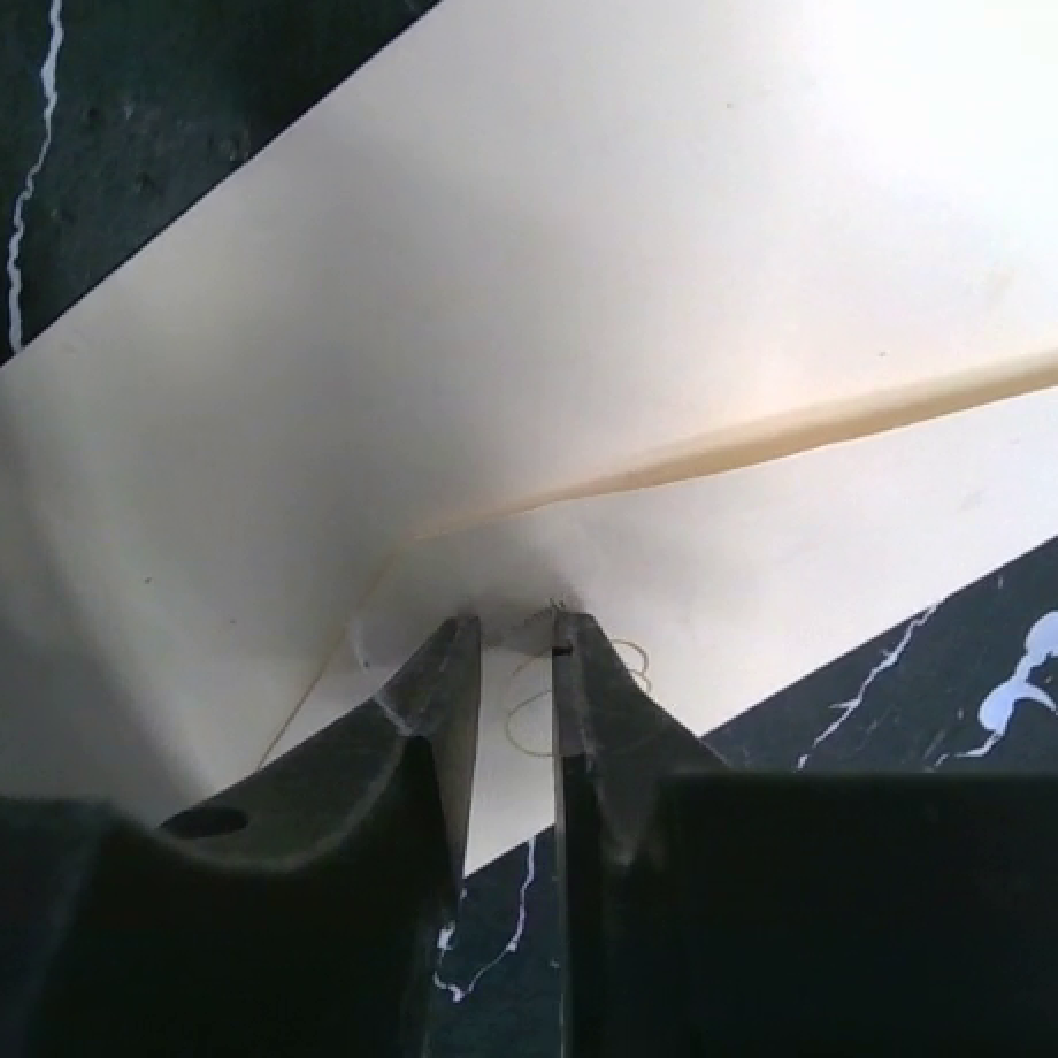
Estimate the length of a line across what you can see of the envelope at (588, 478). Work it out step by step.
Physical span ~ 11.0 cm
Endpoints: (359, 74), (724, 718)
Span in pixels = sqrt((724 - 359)**2 + (718 - 74)**2) = 740 px
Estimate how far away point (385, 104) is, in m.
0.118
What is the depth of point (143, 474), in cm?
13.7
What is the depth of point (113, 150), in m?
0.118
